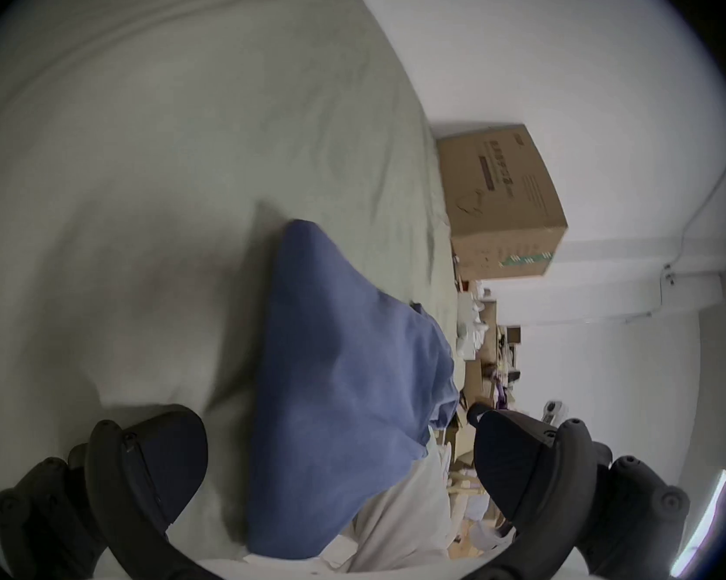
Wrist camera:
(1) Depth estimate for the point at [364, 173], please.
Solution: 0.210 m.
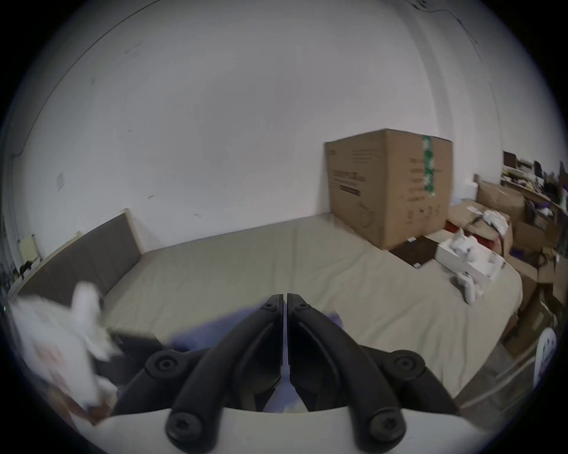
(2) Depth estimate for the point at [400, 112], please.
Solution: 0.964 m.
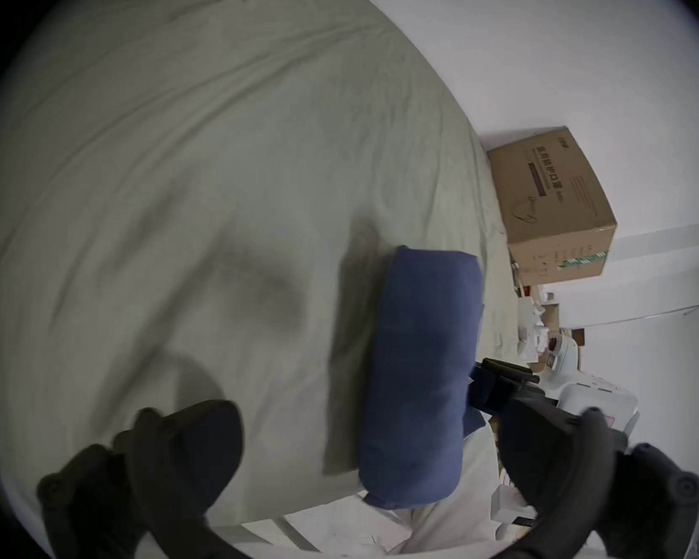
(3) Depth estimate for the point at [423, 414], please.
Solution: 0.126 m.
